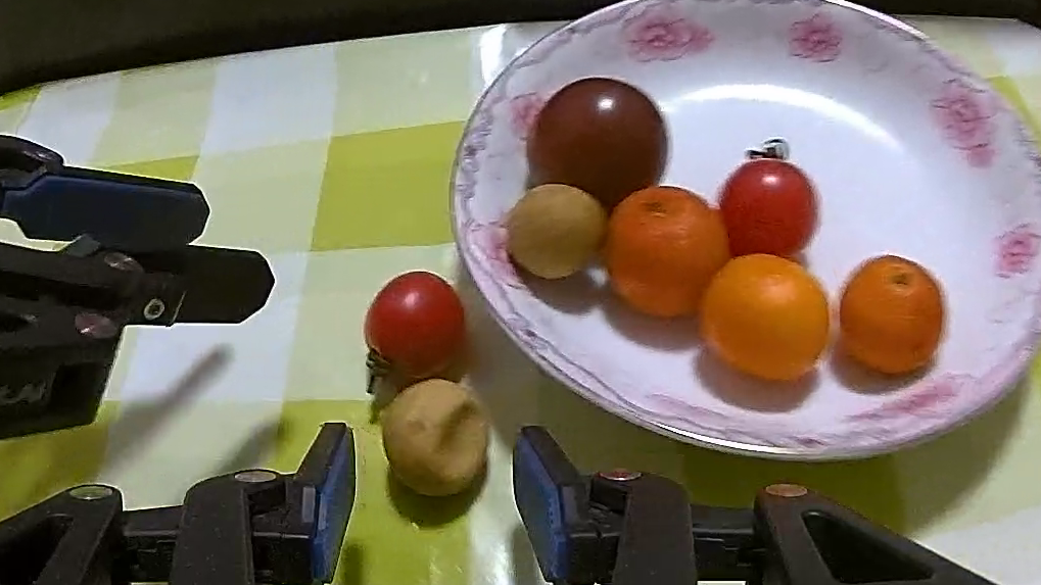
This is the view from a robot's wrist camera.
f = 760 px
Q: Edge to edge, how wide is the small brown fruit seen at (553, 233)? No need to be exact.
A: About 26 mm.
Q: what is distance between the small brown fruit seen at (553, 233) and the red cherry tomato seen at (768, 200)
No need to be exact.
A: About 60 mm.
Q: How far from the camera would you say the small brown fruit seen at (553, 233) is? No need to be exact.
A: About 199 mm.
